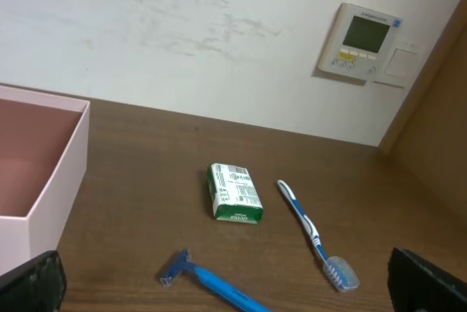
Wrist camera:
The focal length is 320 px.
### Which way, and how far, should the hand shift sideways to be centered on the blue handle at (x=211, y=281), in millimeters? A rough figure will do.
With respect to the gripper tips, the lateral displacement of the blue handle at (x=211, y=281) is 7 millimeters left.

### What distance separates the blue handle at (x=211, y=281) from the camera, in millimeters? A rough figure will do.
The blue handle at (x=211, y=281) sits 288 millimeters from the camera.

### Using the camera on the wrist, should the hand be nudged up or down to point right at the blue handle at (x=211, y=281)?
For pointing at the blue handle at (x=211, y=281), the required shift in the wrist image is down.

